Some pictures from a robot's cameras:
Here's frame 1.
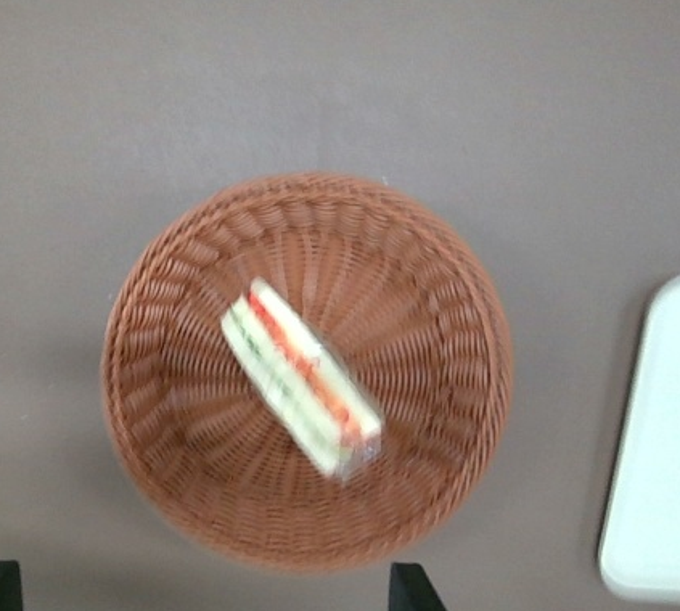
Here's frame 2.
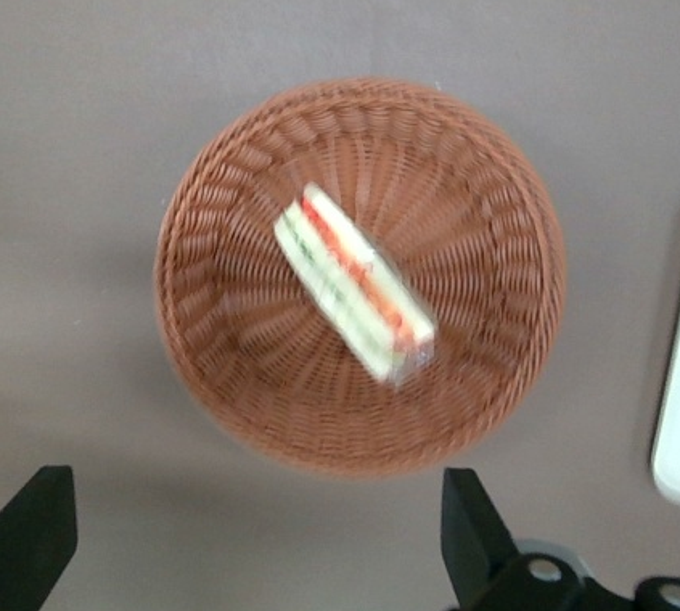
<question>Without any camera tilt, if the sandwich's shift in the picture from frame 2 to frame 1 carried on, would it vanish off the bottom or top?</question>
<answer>Bottom</answer>
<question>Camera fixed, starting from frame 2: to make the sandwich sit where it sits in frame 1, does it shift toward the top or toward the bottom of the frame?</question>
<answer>Toward the bottom</answer>
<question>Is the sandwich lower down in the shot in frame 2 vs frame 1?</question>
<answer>No</answer>
